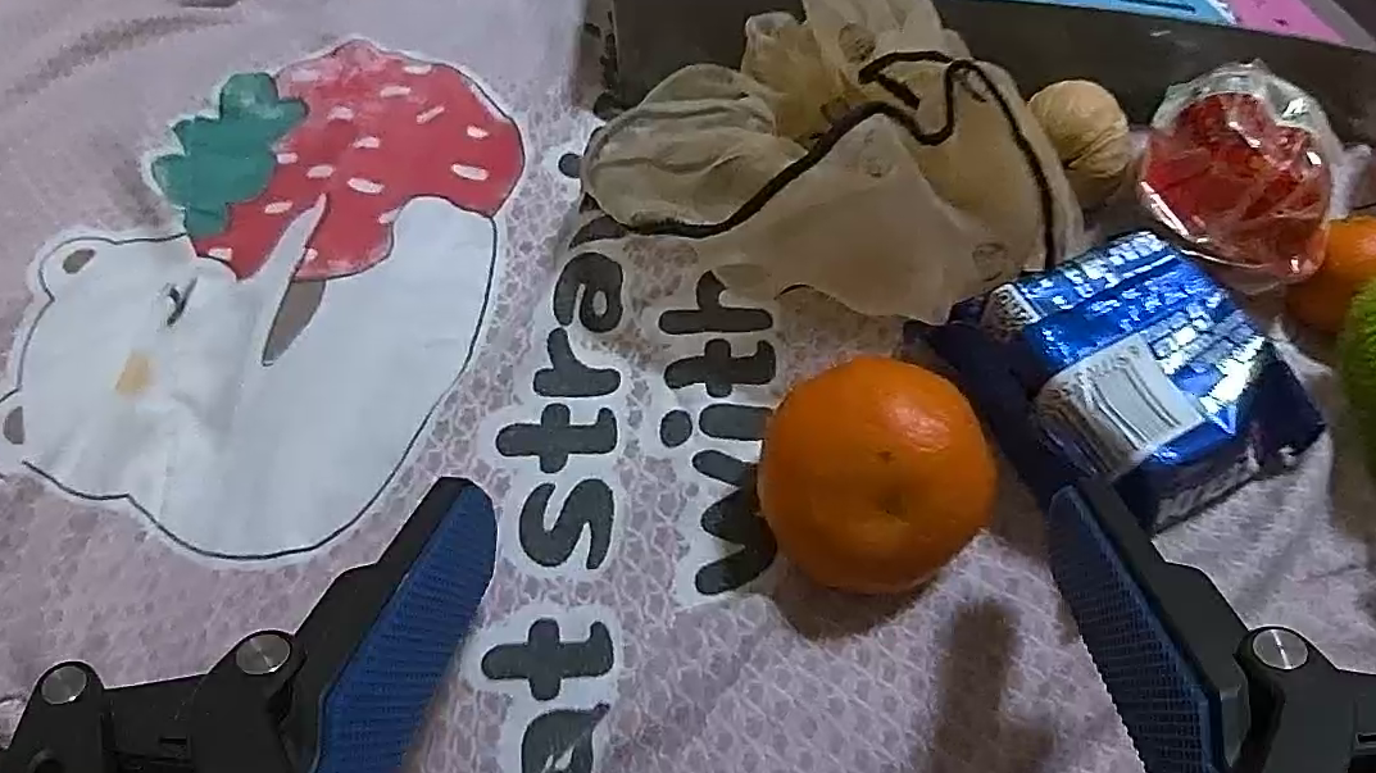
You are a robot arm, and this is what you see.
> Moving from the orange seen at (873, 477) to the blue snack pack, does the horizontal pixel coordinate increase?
yes
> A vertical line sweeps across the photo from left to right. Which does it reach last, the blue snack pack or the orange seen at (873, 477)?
the blue snack pack
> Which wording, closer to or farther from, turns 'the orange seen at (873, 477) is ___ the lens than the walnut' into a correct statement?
closer to
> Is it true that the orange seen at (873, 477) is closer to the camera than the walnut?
yes
